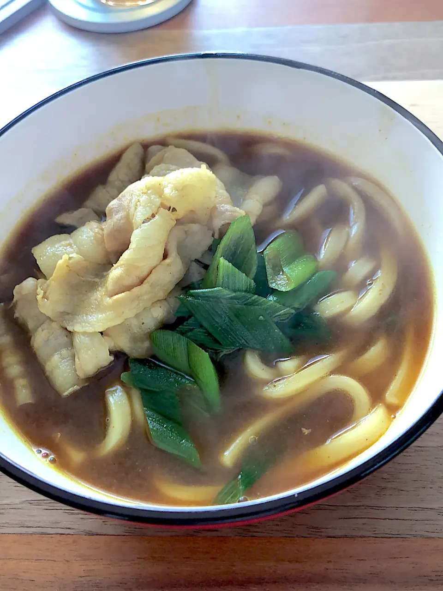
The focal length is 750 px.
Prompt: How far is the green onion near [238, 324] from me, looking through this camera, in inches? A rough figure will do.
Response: 12 in.

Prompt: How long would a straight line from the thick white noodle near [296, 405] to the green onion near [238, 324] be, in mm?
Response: 40 mm.

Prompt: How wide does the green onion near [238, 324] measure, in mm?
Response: 23 mm.

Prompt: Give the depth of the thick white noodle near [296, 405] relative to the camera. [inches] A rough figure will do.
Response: 12 in.

